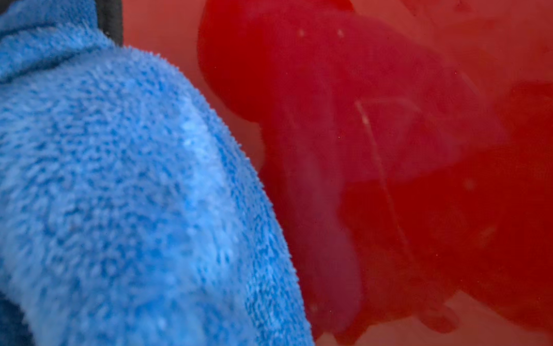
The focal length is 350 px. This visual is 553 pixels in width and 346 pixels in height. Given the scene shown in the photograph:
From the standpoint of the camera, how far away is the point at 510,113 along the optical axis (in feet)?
0.288

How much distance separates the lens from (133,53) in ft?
0.208

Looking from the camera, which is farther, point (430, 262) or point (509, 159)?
point (430, 262)

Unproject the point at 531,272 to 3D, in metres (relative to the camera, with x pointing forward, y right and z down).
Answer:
(0.099, 0.055, 0.020)

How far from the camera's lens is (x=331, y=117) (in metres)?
0.103

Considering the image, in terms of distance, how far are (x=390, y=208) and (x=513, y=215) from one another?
0.025 meters

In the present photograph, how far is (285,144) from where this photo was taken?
116mm

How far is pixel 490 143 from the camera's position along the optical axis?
9.1cm

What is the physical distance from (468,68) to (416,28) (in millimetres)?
13

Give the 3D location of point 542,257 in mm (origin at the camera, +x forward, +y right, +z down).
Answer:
(97, 56, 16)

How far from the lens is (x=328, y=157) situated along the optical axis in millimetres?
110

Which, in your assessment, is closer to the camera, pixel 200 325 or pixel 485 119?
pixel 200 325

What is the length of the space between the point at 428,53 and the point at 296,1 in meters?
0.034

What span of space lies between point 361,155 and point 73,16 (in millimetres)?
81

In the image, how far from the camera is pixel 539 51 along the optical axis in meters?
0.082

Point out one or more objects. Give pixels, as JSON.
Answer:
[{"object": "cloth", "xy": [76, 190]}]

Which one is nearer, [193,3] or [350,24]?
[350,24]

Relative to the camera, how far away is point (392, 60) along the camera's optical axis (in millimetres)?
91
